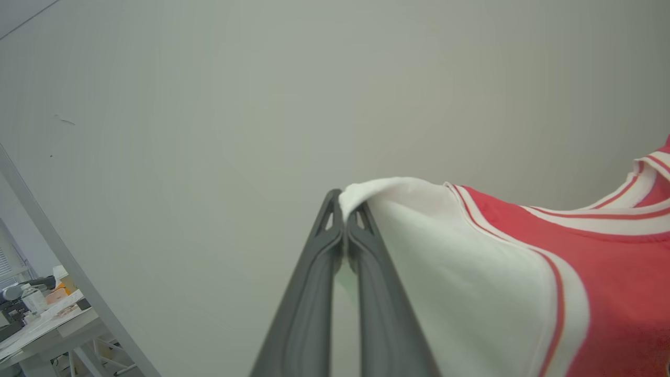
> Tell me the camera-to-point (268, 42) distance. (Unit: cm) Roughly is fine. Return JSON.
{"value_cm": 36}
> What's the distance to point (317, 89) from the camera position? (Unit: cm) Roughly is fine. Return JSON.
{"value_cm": 37}
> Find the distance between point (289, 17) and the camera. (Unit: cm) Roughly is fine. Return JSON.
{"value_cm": 36}
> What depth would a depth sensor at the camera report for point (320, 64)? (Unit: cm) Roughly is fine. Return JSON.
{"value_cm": 37}
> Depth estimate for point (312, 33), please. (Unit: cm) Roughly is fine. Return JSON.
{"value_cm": 36}
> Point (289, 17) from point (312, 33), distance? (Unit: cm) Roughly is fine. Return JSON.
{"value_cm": 4}
